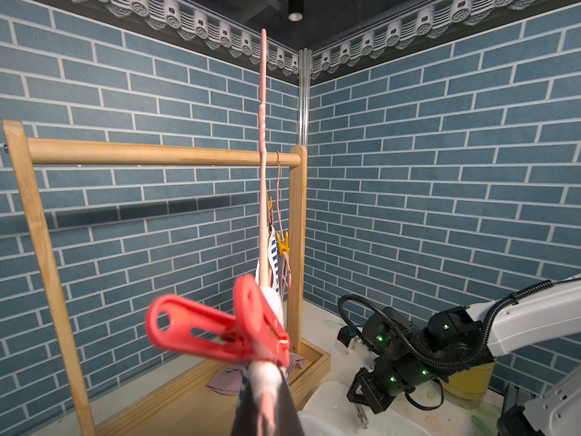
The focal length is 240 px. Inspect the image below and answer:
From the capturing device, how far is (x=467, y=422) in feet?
1.91

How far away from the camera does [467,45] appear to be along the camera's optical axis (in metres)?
0.68

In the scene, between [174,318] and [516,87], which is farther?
[516,87]

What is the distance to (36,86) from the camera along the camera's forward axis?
43.8 cm

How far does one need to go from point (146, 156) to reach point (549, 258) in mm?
882

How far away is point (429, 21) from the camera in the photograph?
0.72 metres

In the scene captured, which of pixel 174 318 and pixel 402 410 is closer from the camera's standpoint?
pixel 174 318

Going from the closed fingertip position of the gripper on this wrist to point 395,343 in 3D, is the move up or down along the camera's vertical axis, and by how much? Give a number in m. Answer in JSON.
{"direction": "down", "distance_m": 0.144}

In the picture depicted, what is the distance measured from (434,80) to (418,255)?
0.47 metres

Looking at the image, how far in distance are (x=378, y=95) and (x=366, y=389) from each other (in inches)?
30.49

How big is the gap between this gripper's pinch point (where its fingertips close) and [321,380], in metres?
0.68

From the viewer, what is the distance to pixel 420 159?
78.3 centimetres

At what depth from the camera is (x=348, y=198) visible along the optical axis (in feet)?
3.13

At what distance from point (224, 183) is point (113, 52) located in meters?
0.40

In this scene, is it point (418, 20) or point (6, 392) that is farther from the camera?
point (418, 20)

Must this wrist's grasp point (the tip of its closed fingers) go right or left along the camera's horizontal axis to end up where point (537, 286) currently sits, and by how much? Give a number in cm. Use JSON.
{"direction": "right", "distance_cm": 38.3}

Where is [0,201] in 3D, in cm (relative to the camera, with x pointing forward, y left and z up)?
(41.4, 55.9, 3.1)

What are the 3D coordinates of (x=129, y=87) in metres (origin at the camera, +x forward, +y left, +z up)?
(0.554, 0.381, 0.287)

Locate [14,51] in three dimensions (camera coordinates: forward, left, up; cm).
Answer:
(41.3, 50.5, 28.7)

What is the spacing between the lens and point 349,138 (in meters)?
0.92

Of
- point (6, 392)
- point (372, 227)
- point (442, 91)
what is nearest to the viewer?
point (6, 392)

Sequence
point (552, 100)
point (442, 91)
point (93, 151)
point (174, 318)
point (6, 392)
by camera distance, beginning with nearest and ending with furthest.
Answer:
point (174, 318), point (93, 151), point (6, 392), point (552, 100), point (442, 91)

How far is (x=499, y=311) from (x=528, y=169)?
409 mm

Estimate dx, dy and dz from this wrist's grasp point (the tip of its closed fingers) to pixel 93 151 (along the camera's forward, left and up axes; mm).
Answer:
(205, 246, 137)

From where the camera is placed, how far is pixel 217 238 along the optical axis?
793 millimetres

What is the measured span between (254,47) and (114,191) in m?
0.59

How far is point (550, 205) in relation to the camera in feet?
2.05
